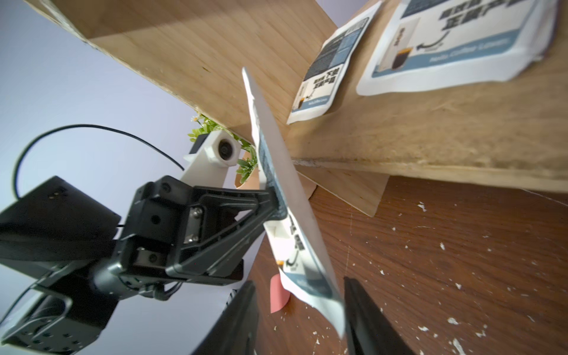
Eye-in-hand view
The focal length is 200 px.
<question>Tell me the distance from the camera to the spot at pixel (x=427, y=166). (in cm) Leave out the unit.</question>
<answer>9.4</answer>
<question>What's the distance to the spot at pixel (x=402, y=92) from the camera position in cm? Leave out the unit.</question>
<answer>12.1</answer>
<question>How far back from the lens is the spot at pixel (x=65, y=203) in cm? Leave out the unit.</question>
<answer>16.1</answer>
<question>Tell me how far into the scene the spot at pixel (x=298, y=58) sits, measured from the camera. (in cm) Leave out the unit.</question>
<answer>27.2</answer>
